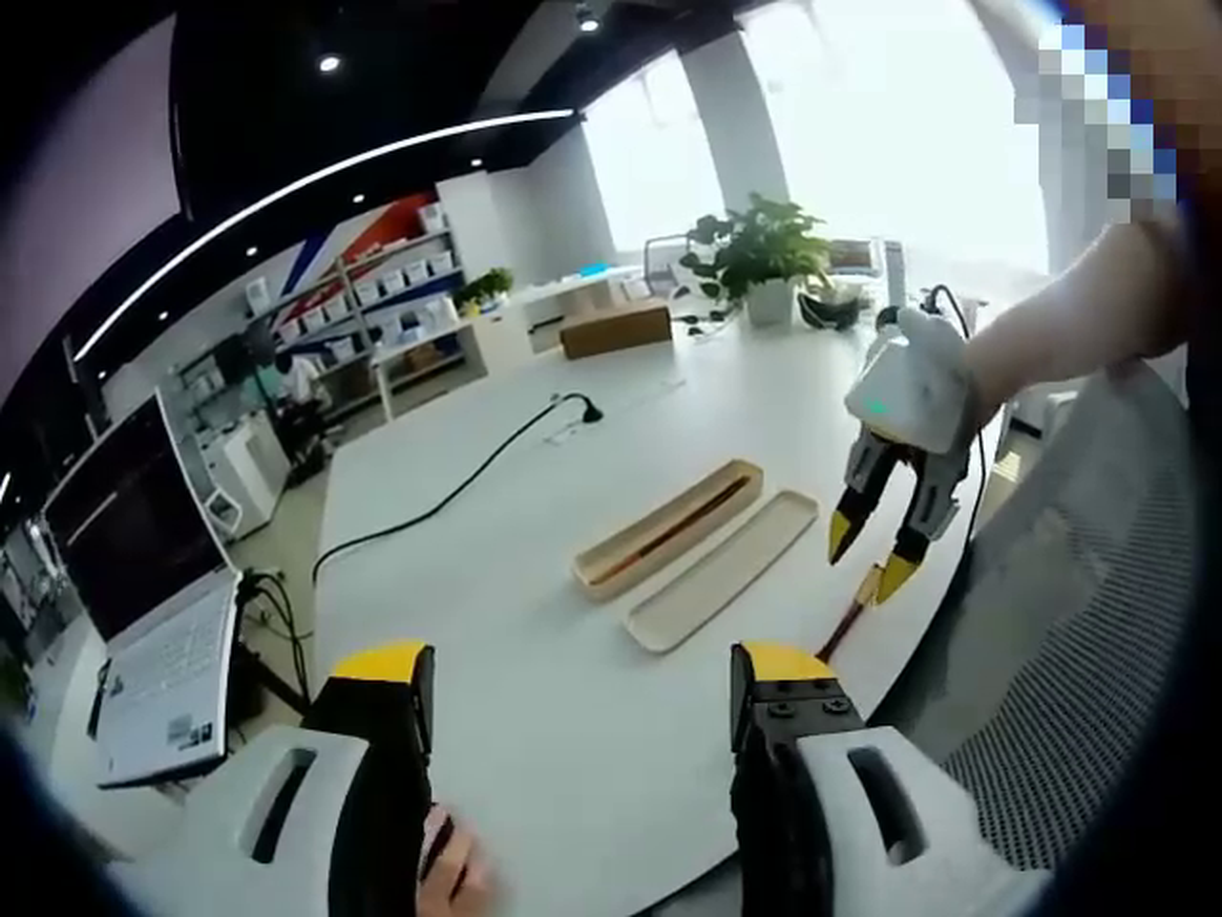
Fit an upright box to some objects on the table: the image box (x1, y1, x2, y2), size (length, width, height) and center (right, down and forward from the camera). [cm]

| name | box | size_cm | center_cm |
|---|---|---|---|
| open wooden box | [573, 458, 764, 602] | [22.2, 5.9, 1.7] | [7.0, 8.2, 40.7] |

